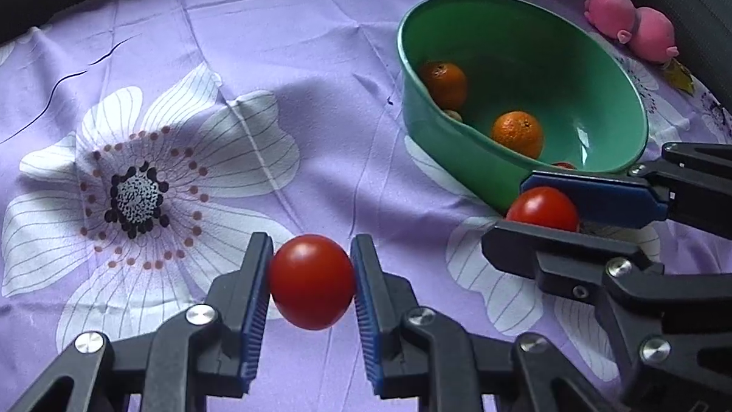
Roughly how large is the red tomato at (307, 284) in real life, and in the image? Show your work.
True span ≈ 2.6 cm
Endpoints: (280, 312), (343, 249)
Apparent span = sqrt((343 - 280)^2 + (312 - 249)^2) = 89 px
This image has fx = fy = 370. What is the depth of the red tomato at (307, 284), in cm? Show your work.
Depth = focal length * true span / apparent span = 370 * 2.6 / 89 = 10.8 cm
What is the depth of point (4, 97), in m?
0.317
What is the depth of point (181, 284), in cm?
20.9
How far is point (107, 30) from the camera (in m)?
0.388
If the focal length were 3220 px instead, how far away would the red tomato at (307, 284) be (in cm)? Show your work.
Depth = focal length * true span / apparent span = 3220 * 2.6 / 89 = 94.1 cm
